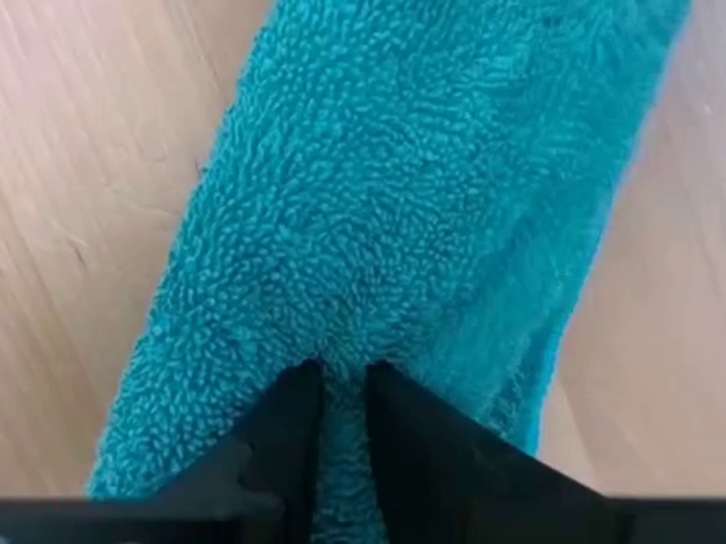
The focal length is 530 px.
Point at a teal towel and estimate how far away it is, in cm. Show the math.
Pixel: (432, 212)
Edge pixels: (199, 179), (569, 319)
Apparent span = √((569 − 199)² + (319 − 179)²) = 396 px
Actual span ≈ 7.7 cm
Depth = focal length × actual span / apparent span = 530 × 7.7 / 396 = 10.3 cm
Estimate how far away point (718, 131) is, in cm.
10.9
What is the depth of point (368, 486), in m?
0.103
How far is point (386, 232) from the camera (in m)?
0.101
